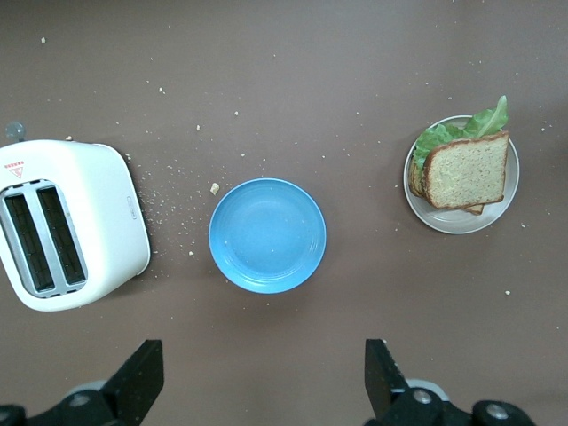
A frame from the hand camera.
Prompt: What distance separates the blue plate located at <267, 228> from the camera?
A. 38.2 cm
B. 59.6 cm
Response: B

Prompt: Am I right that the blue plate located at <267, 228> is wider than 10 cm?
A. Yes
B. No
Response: A

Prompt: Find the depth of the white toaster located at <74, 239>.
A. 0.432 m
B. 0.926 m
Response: A

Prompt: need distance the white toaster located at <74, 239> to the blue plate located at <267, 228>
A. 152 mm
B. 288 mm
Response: B

